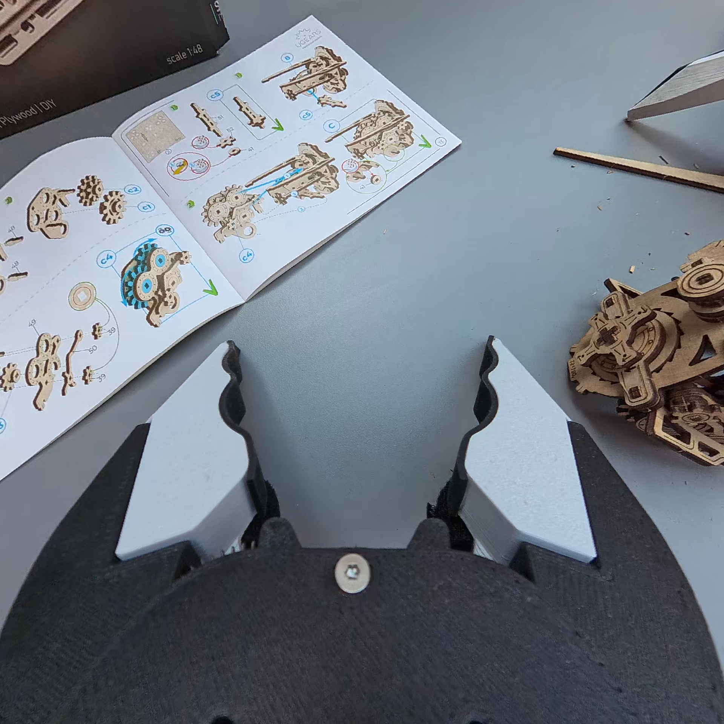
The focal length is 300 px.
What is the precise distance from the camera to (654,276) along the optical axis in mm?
154

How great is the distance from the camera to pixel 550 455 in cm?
7.4

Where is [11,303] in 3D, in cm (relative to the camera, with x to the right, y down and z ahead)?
(-17.9, -3.0, 15.5)

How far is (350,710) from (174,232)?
0.644ft

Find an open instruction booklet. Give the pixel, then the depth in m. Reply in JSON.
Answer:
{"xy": [188, 219], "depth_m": 0.166}

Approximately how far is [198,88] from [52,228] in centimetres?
12.1

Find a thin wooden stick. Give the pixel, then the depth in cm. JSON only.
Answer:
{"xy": [642, 170], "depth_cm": 16.6}

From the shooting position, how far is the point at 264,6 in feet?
0.677

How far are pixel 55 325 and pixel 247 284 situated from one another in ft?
0.314

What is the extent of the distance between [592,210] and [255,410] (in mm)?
204

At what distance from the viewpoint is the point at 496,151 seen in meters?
0.174

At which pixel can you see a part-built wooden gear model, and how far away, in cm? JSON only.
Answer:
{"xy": [662, 372], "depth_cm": 10.5}

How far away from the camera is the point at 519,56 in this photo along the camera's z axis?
191 mm

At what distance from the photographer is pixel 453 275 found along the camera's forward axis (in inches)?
6.17

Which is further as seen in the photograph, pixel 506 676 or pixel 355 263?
pixel 355 263

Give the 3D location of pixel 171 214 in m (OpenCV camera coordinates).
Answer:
(-0.105, -0.081, 0.167)

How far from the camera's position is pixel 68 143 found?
0.183 m

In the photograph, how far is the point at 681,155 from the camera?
17.0 centimetres

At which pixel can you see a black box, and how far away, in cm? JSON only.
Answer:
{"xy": [98, 51], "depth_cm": 17.0}

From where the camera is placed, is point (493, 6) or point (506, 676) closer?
point (506, 676)

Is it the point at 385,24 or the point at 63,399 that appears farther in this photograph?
the point at 385,24
